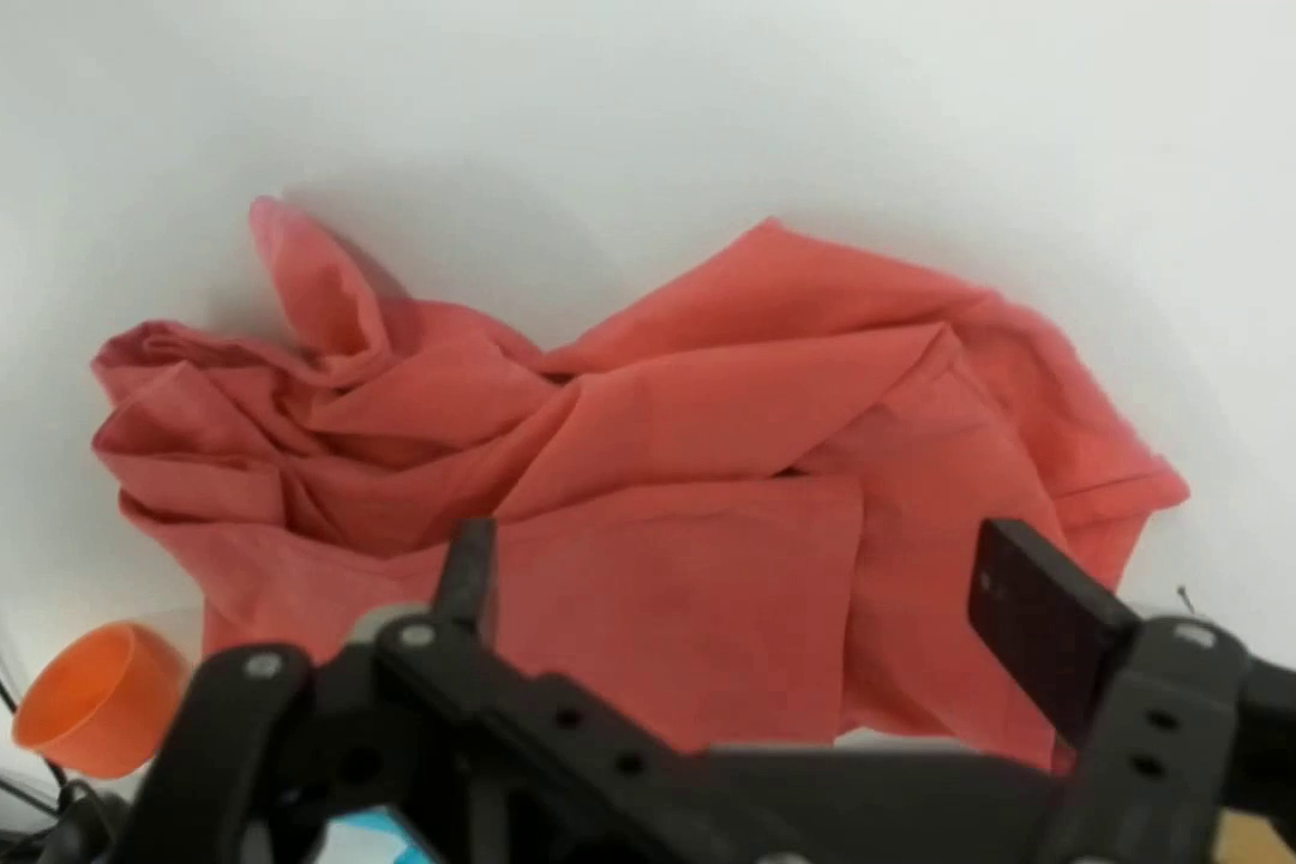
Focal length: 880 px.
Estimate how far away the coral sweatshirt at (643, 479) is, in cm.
26.9
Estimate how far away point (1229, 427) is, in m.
0.260
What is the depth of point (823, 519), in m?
0.283
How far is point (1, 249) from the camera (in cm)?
29.9
